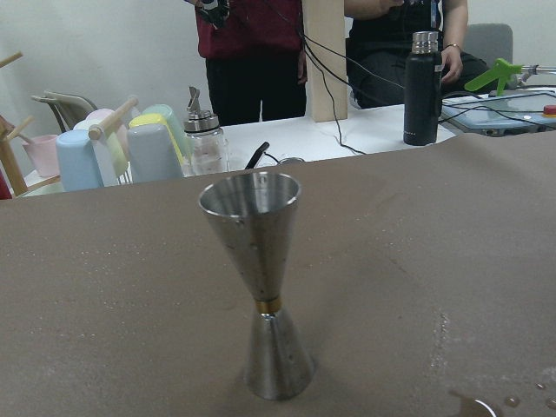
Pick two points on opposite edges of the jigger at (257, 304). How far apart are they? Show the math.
Physical size ≈ 12.3 cm
Edges: (248, 173), (265, 398)
Size in pixels = √((265 − 248)² + (398 − 173)²) = 226 px
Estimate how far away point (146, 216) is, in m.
0.444
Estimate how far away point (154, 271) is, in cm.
34.5
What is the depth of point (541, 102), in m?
0.966
